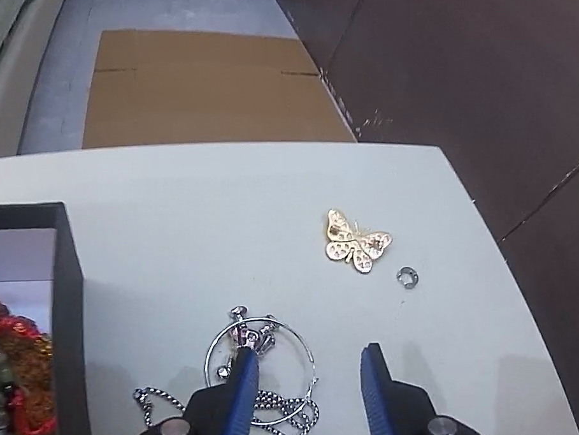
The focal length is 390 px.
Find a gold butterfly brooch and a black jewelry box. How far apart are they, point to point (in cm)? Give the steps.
Gold butterfly brooch: pixel (348, 244), depth: about 22.8 cm
Black jewelry box: pixel (16, 256), depth: about 13.2 cm
Difference across the image: about 14.8 cm
Depth difference = 22.8 - 13.2 = 9.6 cm
Distance = sqrt(difference across the image^2 + depth difference^2) = sqrt(14.8^2 + 9.6^2) = 17.6 cm
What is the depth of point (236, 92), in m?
0.98
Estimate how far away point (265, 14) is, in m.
1.29
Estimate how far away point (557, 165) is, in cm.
53.2
